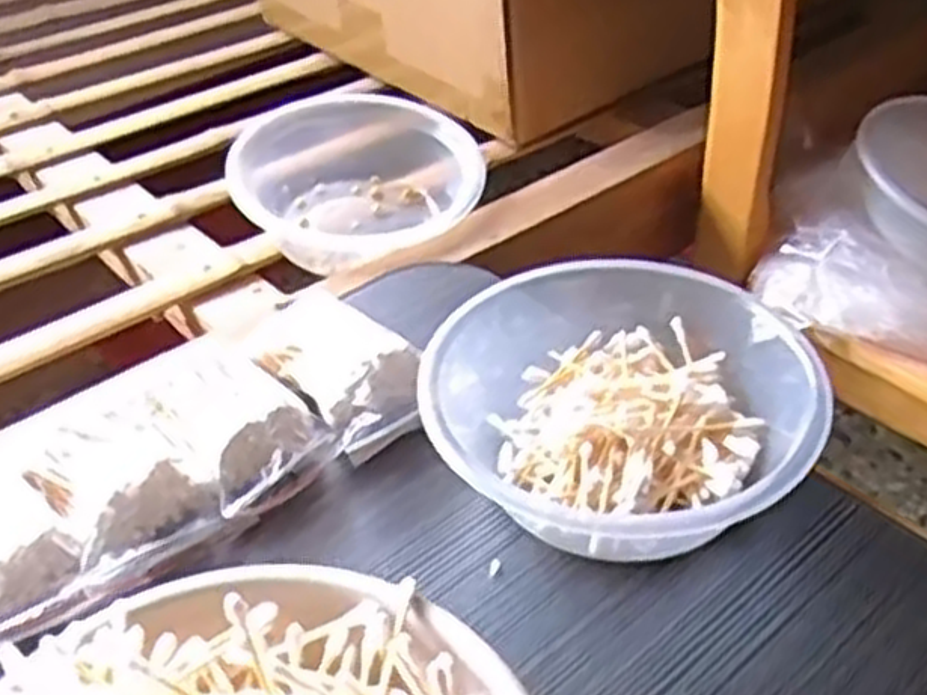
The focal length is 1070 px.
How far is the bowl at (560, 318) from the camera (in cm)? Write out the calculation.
Edge pixels: (417, 408), (832, 408)
True size ≈ 18.7 cm
Size in pixels = 832 - 417 = 415 px
Distance from the camera = focal length × true size / size in pixels = 1070 × 18.7 / 415 = 48.2 cm
